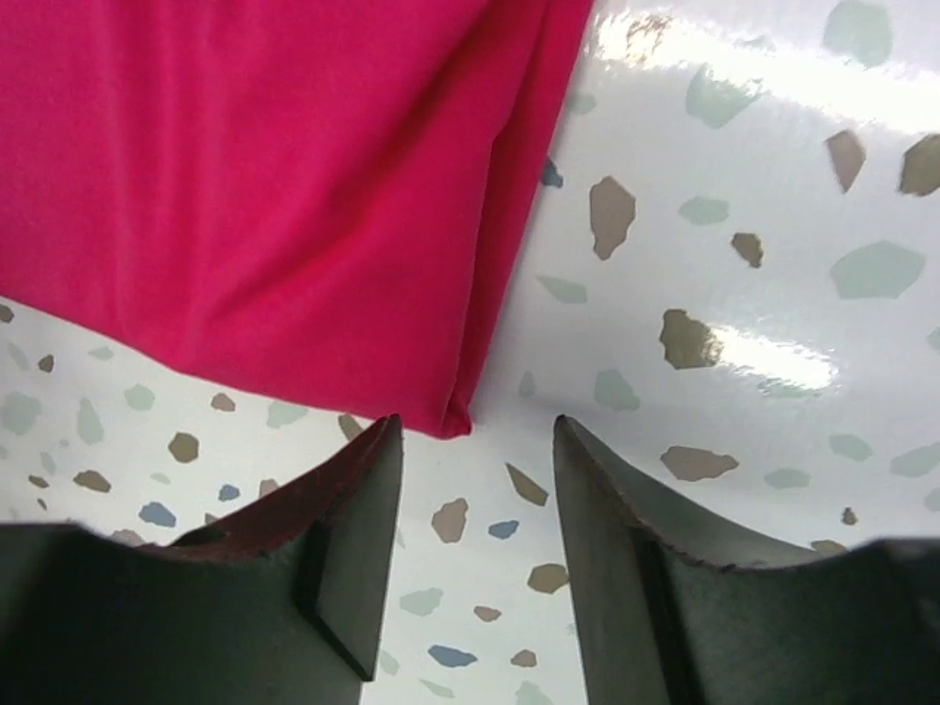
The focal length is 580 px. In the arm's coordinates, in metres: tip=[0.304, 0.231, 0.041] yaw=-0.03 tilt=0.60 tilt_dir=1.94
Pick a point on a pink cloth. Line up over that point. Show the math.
Pink cloth: pixel (266, 191)
Going straight down, the gripper lands at: (502, 388)
Gap right in the picture ≈ -0.058 m
Gap up in the picture ≈ 0.058 m
Picture right, in the arm's axes = (cos(yaw), sin(yaw)) = (cos(-0.03), sin(-0.03)) = (1.000, -0.030)
Picture up, in the arm's axes = (-sin(yaw), cos(yaw)) = (0.030, 1.000)
Move = gap right · picture right + gap up · picture up = -0.058 · (1.000, -0.030) + 0.058 · (0.030, 1.000) = (-0.056, 0.060) m
Goal = tip + move = (0.304, 0.231) + (-0.056, 0.060) = (0.248, 0.291) m
Distance to move = √((-0.056)² + 0.060²) = 0.082 m
Lined up before the move (within 0.02 m)? 0.082 ≥ 0.02, so no
